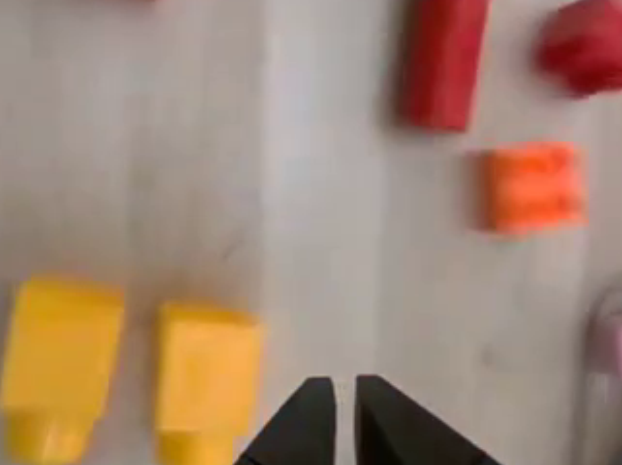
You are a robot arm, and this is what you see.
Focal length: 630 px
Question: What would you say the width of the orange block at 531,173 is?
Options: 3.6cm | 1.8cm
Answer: 3.6cm

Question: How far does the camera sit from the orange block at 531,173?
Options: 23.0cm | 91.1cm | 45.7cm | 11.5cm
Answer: 23.0cm

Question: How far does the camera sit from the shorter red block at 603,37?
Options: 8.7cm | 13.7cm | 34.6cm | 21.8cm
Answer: 21.8cm

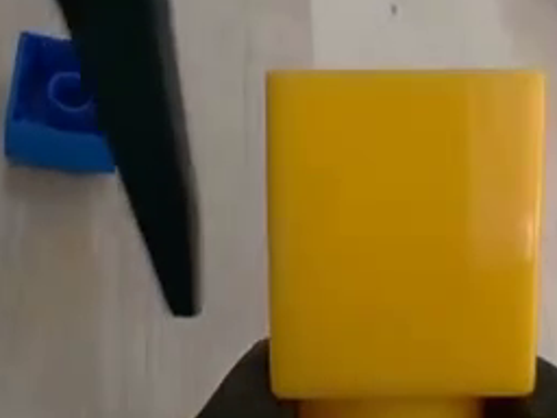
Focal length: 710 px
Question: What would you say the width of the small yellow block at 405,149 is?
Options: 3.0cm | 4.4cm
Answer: 3.0cm

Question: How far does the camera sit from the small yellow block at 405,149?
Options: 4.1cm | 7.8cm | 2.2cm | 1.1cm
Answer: 7.8cm

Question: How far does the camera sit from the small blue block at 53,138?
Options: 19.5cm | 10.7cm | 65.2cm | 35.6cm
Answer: 19.5cm

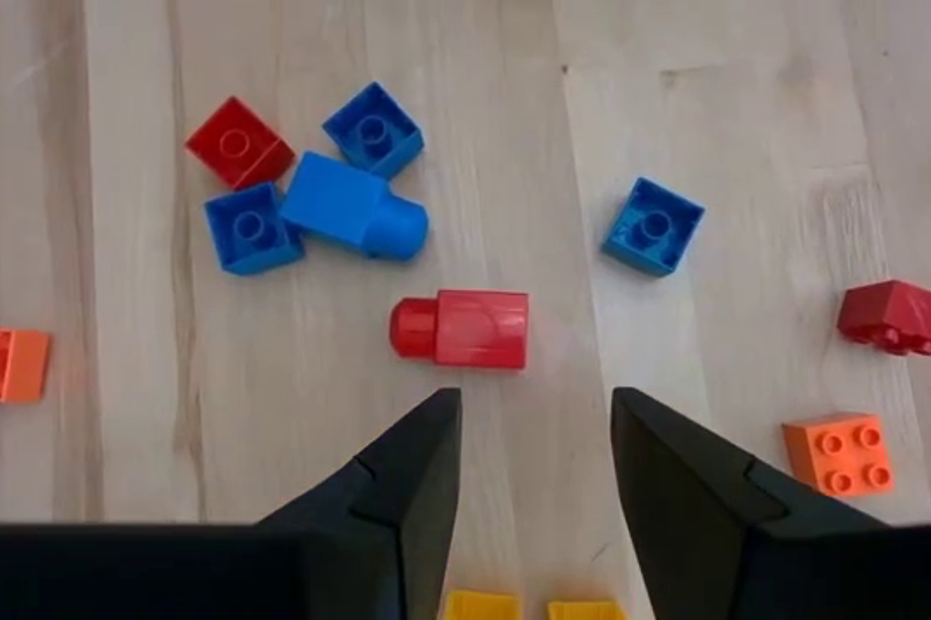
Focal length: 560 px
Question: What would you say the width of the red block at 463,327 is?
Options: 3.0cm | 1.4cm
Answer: 3.0cm

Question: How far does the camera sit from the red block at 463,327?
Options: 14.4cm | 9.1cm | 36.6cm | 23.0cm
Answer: 23.0cm

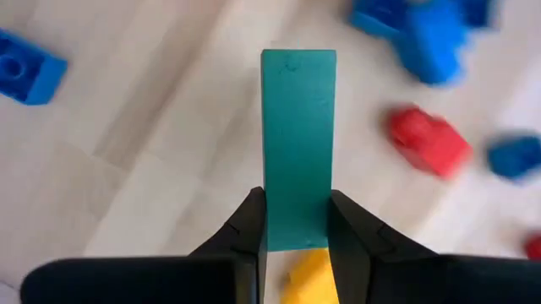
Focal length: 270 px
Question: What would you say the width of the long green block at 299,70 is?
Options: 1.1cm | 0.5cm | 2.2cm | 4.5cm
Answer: 2.2cm

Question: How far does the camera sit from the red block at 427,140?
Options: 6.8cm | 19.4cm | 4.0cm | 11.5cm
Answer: 19.4cm

